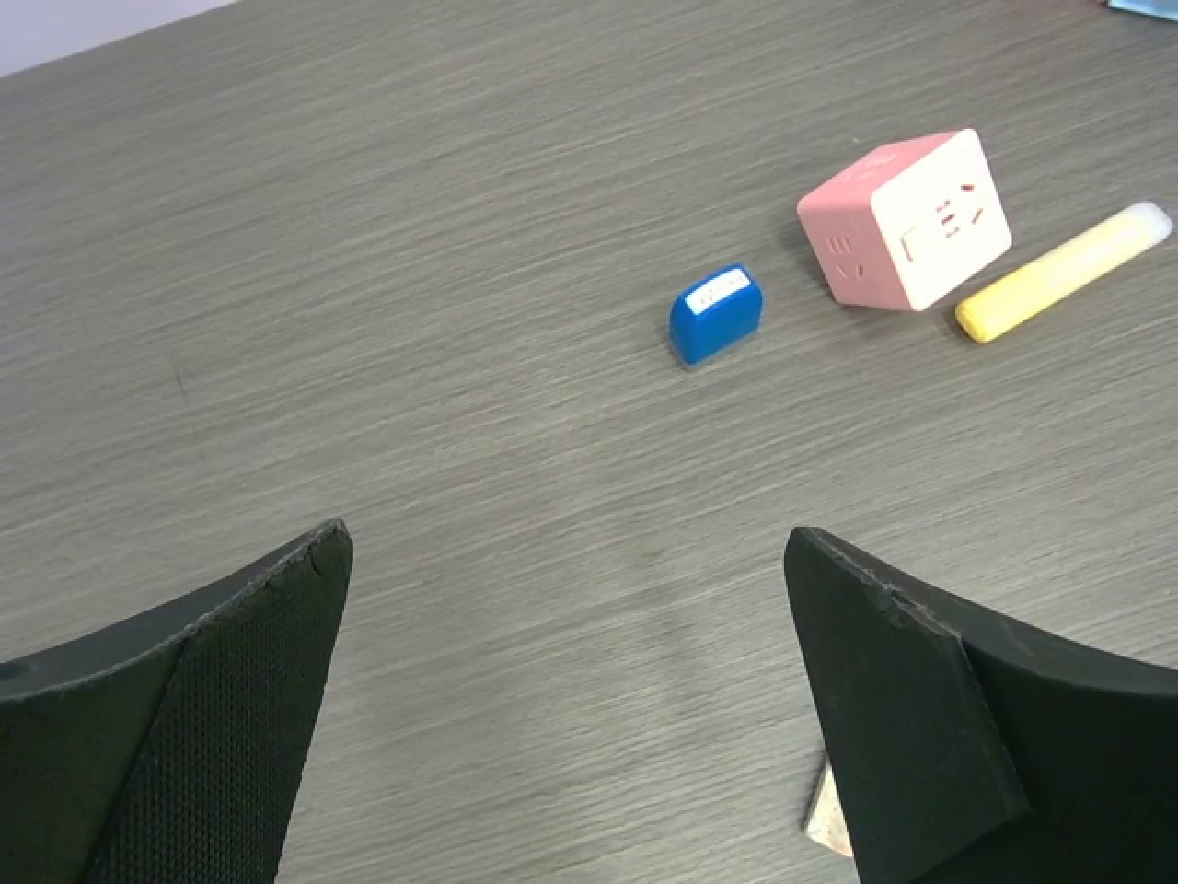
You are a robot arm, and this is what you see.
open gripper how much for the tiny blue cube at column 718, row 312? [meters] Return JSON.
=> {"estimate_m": 0.047}
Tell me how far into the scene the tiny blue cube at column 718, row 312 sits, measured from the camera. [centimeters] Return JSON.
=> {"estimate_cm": 32.9}
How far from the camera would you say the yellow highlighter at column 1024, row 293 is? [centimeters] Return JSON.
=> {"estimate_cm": 34.6}
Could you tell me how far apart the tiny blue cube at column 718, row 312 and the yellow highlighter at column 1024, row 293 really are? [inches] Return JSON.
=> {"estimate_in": 6.0}
